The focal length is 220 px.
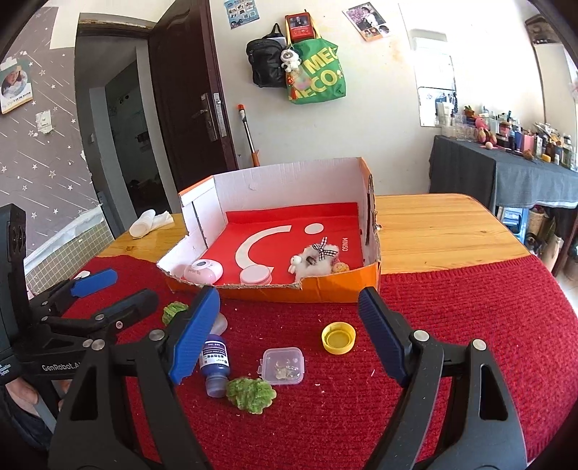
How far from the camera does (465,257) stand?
23.8cm

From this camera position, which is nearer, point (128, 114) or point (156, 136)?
point (156, 136)

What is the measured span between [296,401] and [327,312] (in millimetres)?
100

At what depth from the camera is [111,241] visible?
3.041ft

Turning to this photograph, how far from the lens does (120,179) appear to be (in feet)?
6.77

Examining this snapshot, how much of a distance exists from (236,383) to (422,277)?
228mm

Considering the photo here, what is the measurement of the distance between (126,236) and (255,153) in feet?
3.24

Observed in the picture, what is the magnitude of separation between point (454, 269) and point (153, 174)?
15.857 ft

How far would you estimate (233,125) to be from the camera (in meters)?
1.34

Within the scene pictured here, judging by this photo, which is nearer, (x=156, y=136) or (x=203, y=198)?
(x=203, y=198)

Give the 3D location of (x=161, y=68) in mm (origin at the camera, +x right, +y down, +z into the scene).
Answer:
(-873, -1123, 1057)

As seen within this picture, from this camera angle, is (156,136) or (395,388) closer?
(395,388)

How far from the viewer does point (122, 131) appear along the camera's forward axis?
3.64 m

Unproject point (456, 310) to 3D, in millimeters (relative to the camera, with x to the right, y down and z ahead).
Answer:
(173, 82, 170)

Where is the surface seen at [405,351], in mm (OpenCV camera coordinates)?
(41, 42, 61)

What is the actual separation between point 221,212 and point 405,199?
389 millimetres

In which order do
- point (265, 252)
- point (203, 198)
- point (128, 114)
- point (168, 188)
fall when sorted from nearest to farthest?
point (265, 252) < point (203, 198) < point (168, 188) < point (128, 114)

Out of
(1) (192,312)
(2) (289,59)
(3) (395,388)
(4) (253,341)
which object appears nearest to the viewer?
(1) (192,312)

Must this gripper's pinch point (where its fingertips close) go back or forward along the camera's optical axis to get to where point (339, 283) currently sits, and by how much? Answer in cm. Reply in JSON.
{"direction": "forward", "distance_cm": 6.4}

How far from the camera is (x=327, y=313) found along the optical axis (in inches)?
8.50

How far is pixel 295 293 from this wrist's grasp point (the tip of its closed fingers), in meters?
0.09

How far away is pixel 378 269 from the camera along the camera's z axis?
192 millimetres

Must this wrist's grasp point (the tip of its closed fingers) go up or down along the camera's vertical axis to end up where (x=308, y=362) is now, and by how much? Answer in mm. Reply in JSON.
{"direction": "down", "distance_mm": 78}

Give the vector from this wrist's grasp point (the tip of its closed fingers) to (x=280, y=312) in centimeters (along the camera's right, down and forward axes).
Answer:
(-0.8, 5.1, 9.9)

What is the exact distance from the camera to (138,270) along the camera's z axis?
0.35 meters

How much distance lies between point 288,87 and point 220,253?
108.3cm

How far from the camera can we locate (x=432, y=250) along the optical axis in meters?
0.27
